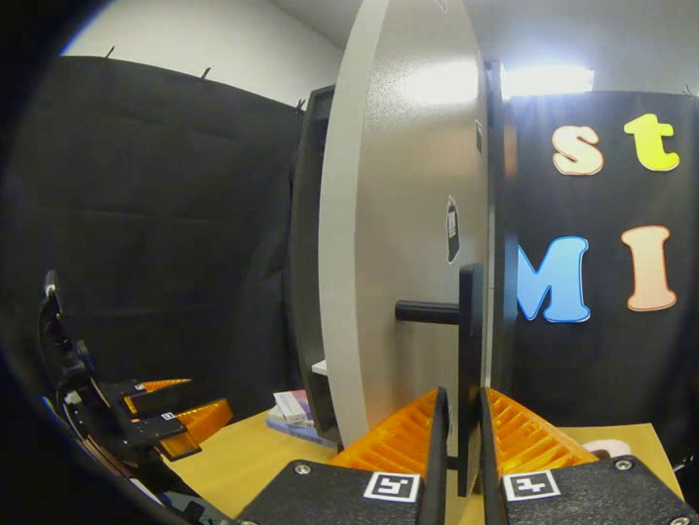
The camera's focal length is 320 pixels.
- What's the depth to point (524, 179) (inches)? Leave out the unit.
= 34.8
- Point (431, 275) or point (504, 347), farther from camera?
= point (504, 347)
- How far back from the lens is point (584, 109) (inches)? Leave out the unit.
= 30.7
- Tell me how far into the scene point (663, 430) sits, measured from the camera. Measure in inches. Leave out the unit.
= 17.9
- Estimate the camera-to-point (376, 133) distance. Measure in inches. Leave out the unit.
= 4.4
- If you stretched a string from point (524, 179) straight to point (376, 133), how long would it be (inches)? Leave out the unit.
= 39.1
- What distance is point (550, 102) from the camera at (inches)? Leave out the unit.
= 34.1
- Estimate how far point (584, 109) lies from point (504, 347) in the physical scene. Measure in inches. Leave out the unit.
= 42.9
